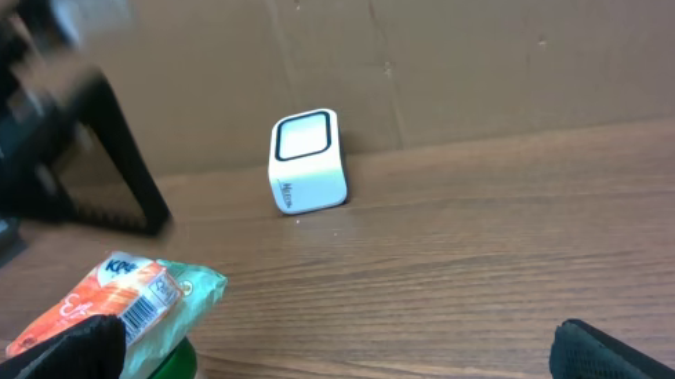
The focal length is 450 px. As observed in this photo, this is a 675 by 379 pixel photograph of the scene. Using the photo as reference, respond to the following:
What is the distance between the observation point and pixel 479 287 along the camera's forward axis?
0.364 m

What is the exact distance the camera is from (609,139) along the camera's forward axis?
1.700 ft

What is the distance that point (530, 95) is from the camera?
564 millimetres

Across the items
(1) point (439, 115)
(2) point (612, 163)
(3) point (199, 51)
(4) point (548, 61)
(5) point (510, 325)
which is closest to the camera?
(5) point (510, 325)

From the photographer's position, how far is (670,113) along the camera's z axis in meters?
0.526

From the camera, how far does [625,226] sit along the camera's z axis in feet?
1.253

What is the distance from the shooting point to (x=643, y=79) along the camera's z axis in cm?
51.6

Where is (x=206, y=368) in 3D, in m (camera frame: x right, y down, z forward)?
(-0.105, 0.144, 0.362)

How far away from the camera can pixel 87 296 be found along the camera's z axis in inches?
9.75

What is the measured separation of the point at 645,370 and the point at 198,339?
0.384 m

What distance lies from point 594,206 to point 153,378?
39.3cm

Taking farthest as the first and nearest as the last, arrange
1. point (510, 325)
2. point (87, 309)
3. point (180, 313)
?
point (510, 325), point (180, 313), point (87, 309)

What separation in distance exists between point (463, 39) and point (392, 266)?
31.4cm

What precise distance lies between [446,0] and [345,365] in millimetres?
436

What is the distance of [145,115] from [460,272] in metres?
0.621

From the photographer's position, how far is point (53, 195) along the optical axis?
0.175 m

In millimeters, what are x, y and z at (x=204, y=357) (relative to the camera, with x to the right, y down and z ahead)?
(-109, 139, 374)

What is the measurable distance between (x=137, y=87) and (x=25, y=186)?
64.7 cm

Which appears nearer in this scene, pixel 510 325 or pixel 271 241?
pixel 510 325

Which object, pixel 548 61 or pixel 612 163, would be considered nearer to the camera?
pixel 612 163

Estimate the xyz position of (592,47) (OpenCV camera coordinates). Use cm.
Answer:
(30.0, -16.7, 51.6)

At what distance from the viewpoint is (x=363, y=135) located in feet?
2.184
